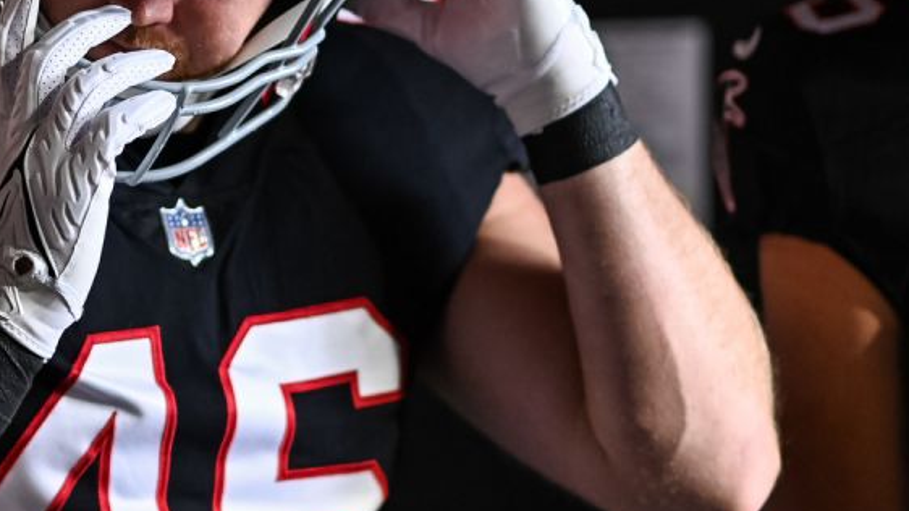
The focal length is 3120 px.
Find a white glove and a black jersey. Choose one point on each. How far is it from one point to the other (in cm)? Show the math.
White glove: pixel (52, 165), depth ≈ 170.2 cm
Black jersey: pixel (167, 342), depth ≈ 184.8 cm
Gap across the image ≈ 12.8 cm
Depth gap = 184.8 − 170.2 = 14.6 cm
Distance = √(gap across the image² + depth gap²) = √(12.8² + 14.6²) = 19.4 cm
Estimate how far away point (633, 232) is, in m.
1.82
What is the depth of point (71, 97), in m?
1.72
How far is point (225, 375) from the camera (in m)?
1.85
